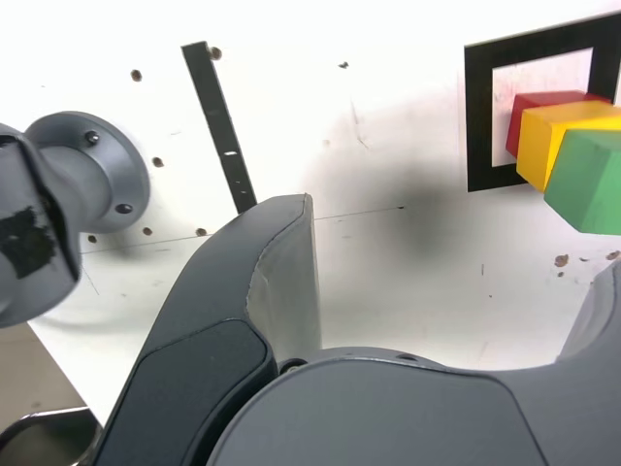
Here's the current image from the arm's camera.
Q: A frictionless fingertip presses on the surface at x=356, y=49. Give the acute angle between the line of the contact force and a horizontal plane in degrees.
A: 90
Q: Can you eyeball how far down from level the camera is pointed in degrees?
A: 61
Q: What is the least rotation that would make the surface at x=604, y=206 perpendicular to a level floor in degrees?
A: 79
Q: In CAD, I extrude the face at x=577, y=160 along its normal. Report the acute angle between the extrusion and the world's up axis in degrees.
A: 86
